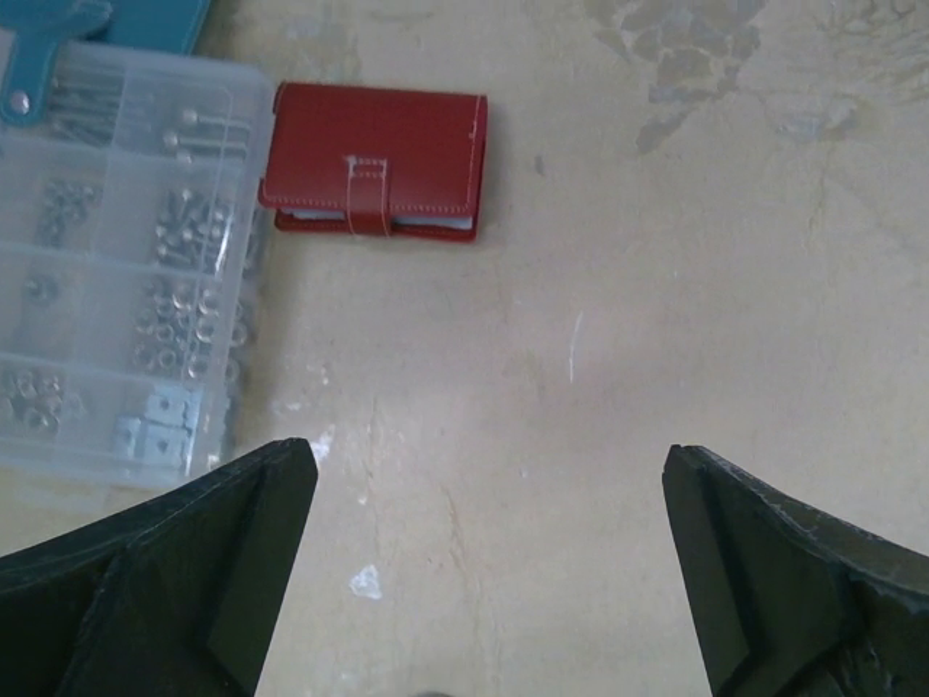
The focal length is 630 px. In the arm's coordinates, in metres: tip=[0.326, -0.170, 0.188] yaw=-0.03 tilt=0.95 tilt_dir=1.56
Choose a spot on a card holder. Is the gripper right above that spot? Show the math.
Card holder: at (376, 161)
Spot straight below the gripper: (511, 436)
Gap right in the image ≈ -0.064 m
Gap up in the image ≈ 0.130 m
Image right, in the arm's axes = (cos(yaw), sin(yaw)) = (cos(-0.03), sin(-0.03)) = (1.000, -0.030)
Image up, in the arm's axes = (-sin(yaw), cos(yaw)) = (0.030, 1.000)
Move = gap right × image right + gap up × image up = -0.064 × (1.000, -0.030) + 0.130 × (0.030, 1.000) = (-0.060, 0.132) m
Goal = tip + move = (0.326, -0.170) + (-0.060, 0.132) = (0.266, -0.038) m
Distance to move = √((-0.060)² + 0.132²) = 0.145 m
Lined up (within 0.02 m)? 0.145 ≥ 0.02, so no
